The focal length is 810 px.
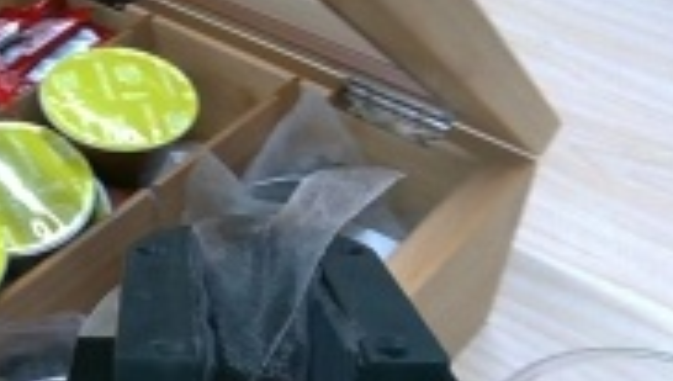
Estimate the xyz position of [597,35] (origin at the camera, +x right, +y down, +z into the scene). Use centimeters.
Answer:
(13.0, -7.9, 45.2)

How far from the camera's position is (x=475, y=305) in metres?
0.271

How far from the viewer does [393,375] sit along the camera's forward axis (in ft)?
0.242

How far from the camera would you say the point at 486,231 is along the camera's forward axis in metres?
0.239

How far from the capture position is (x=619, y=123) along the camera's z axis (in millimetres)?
396

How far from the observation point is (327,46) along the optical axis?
271mm

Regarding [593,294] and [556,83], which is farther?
[556,83]

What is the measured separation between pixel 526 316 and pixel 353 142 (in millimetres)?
100

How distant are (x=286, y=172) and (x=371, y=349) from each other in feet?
0.574

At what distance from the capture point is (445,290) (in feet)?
0.768

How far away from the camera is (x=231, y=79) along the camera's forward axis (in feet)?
0.952

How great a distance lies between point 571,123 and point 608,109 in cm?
2.2

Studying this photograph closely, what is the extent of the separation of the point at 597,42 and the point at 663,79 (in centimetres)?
3.9

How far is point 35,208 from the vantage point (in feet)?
0.766

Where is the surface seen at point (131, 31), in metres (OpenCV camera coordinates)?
(-0.077, -0.060, 0.295)

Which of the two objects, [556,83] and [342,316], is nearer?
[342,316]

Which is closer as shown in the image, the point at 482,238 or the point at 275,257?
the point at 275,257
